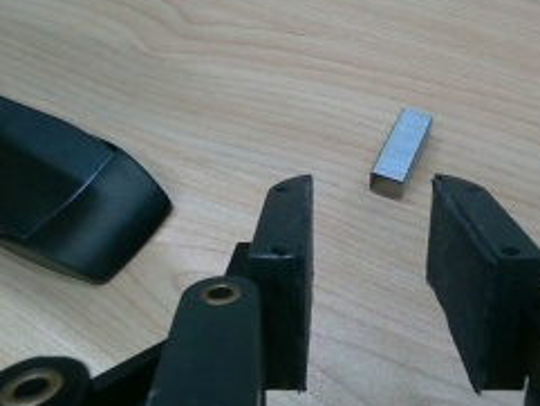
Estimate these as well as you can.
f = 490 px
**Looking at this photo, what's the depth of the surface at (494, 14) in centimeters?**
22.6

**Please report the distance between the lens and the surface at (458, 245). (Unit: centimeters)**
8.3

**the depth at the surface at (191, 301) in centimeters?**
7.0

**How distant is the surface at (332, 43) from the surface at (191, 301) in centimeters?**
18.6

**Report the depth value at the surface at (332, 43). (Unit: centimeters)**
22.8

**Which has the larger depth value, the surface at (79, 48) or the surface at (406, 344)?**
surface at (79, 48)

